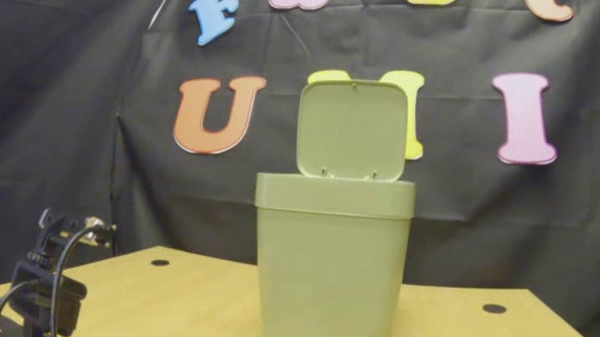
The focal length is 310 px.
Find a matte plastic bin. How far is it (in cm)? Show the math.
Position in the image: (331, 209)
Edges: (257, 215), (408, 229)
Size in the image = √((408 − 257)² + (229 − 215)²) = 152 px
True size ≈ 18.8 cm
Depth = focal length × true size ÷ size in the image = 310 × 18.8 ÷ 152 = 38.3 cm
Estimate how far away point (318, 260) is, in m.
0.382
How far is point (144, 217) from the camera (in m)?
0.957
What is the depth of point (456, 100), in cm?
79.9
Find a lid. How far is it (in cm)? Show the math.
Position in the image: (354, 110)
Edges: (297, 125), (406, 133)
Size in the image = √((406 − 297)² + (133 − 125)²) = 109 px
True size ≈ 19.4 cm
Depth = focal length × true size ÷ size in the image = 310 × 19.4 ÷ 109 = 55.2 cm
